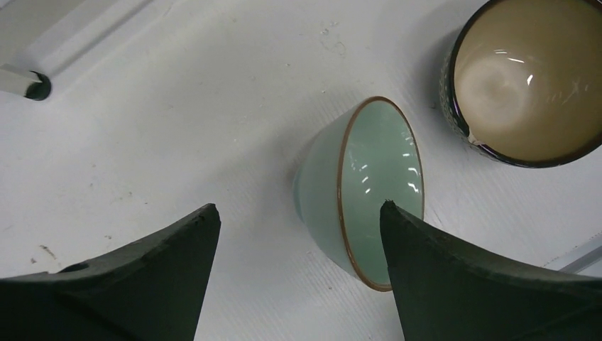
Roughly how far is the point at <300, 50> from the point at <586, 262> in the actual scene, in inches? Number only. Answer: 11.4
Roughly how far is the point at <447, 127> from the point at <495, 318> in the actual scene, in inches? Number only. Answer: 8.4
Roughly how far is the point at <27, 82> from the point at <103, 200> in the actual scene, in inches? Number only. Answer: 4.3
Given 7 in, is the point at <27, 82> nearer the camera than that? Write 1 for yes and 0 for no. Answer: 0
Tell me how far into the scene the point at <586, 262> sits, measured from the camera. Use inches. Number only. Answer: 9.6
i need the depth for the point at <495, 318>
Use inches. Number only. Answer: 2.4
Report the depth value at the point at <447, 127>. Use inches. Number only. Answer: 9.8
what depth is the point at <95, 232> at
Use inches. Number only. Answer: 10.1
